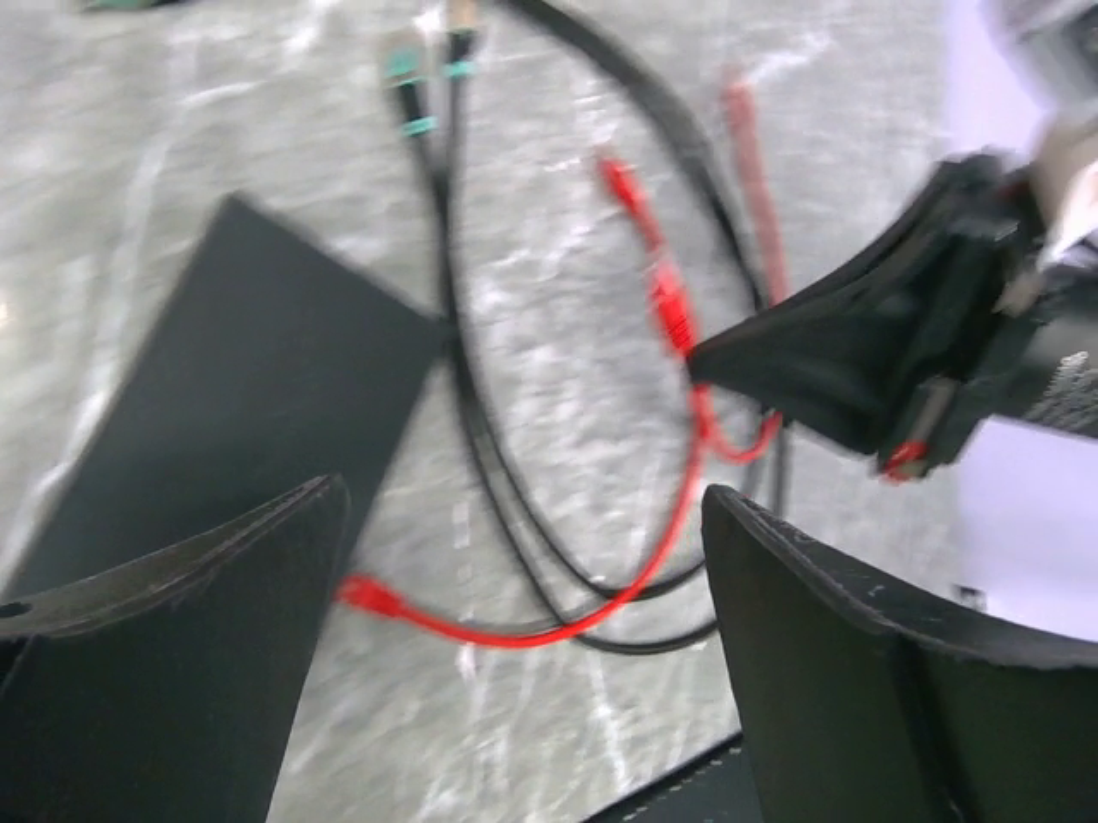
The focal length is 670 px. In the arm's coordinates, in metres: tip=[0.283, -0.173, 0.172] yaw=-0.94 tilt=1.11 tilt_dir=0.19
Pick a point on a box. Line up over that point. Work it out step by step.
Box: at (241, 395)
Where the gripper would land: (277, 477)
Error right in the picture ≈ -0.022 m
Error up in the picture ≈ 0.030 m
Picture right, in the arm's axes = (cos(yaw), sin(yaw)) = (cos(-0.94), sin(-0.94)) = (0.590, -0.808)
Picture up, in the arm's axes = (-sin(yaw), cos(yaw)) = (0.808, 0.590)
Move = error right × picture right + error up × picture up = -0.022 × (0.590, -0.808) + 0.030 × (0.808, 0.590) = (0.011, 0.035) m
New position = tip + move = (0.283, -0.173) + (0.011, 0.035) = (0.294, -0.138) m
Distance to move = √(0.011² + 0.035²) = 0.037 m
Lined up before moving (within 0.02 m)? 0.037 ≥ 0.02, so no
